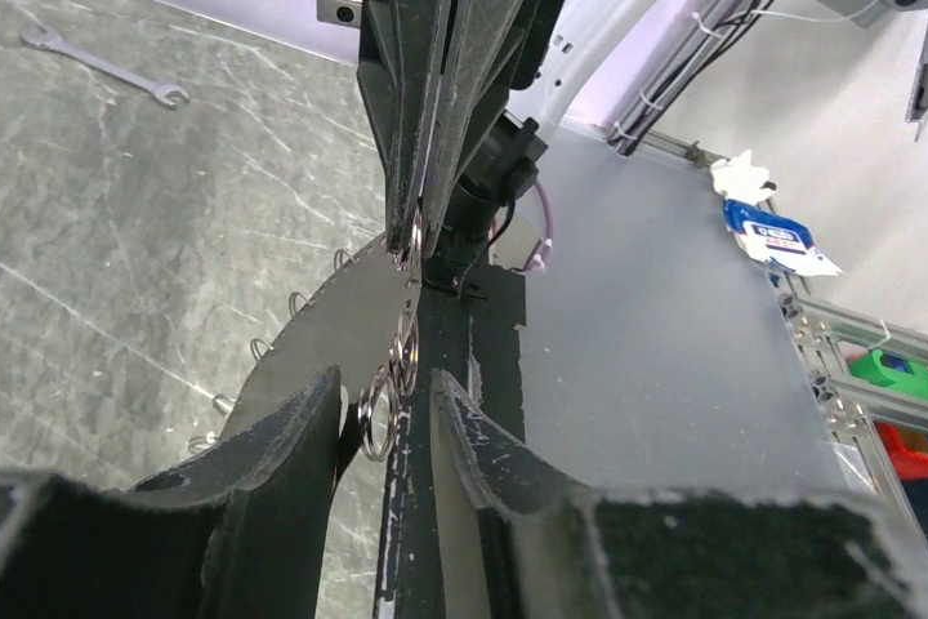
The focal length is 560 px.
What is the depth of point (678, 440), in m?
0.543
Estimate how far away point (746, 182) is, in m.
0.829
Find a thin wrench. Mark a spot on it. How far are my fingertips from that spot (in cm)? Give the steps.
Where the fingertips would meet: pixel (384, 378), depth: about 14.9 cm
Thin wrench: pixel (41, 38), depth: about 56.4 cm
Ahead = object depth - fingertip depth = 56.4 - 14.9 = 41.5 cm
Right of the fingertips: about -36.9 cm
Down from the fingertips: about -29.9 cm
Straight-line distance = sqrt(ahead^2 + right^2 + down^2) = sqrt(41.5^2 + (-36.9)^2 + (-29.9)^2) = 63.1 cm
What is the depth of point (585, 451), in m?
0.498
